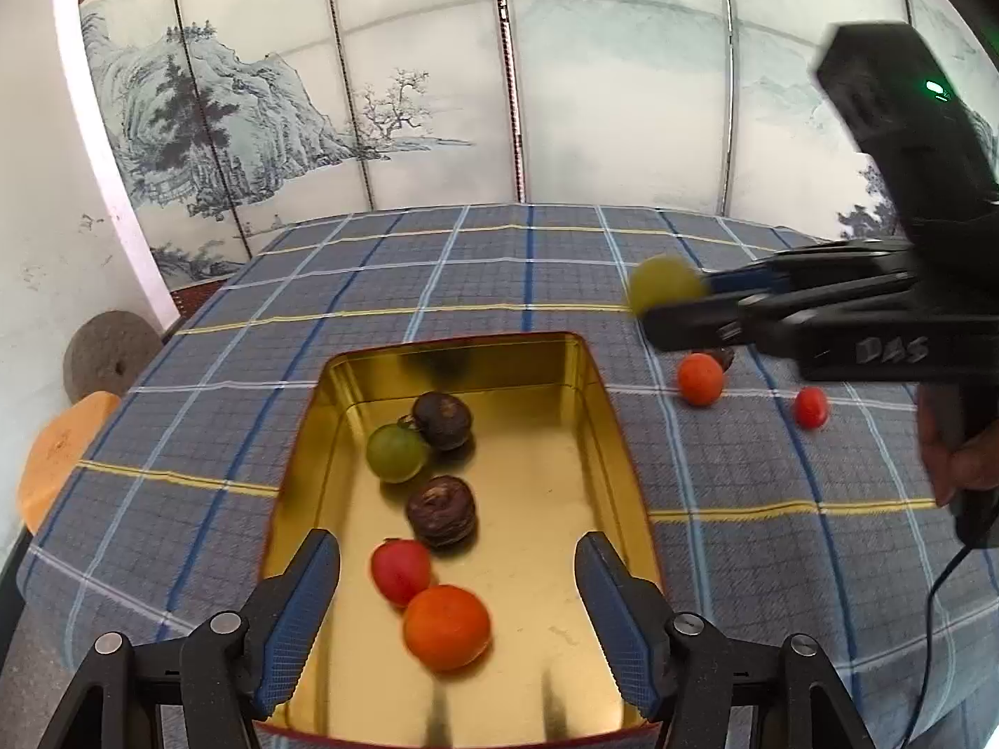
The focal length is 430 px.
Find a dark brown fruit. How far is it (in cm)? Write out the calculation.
Position in the image: (443, 510)
Opposite edges: (411, 527), (472, 496)
Span in pixels = √((472 − 411)² + (527 − 496)²) = 68 px
Real span ≈ 3.6 cm
Distance = focal length × real span ÷ span in pixels = 430 × 3.6 ÷ 68 = 22.8 cm
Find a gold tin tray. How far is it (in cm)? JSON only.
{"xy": [548, 468], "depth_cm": 25.7}
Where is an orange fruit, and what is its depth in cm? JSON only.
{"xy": [446, 627], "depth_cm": 16.6}
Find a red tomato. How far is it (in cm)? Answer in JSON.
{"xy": [400, 563], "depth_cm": 19.5}
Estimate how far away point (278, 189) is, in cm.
111.8
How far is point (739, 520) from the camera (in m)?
0.21
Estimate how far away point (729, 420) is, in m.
0.26
